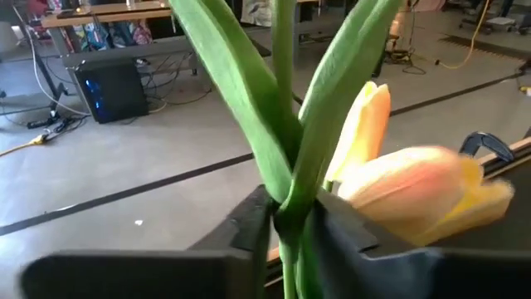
Identify whether the cream-yellow tulip at (415, 193) is left or right of the gripper in the image. Right
For the cream-yellow tulip at (415, 193), give the up-or-down offset from the gripper's boresight in the wrist image. (in inches) Up 0.2 inches
Estimate depth: the cream-yellow tulip at (415, 193). (in inches) 4.0 inches
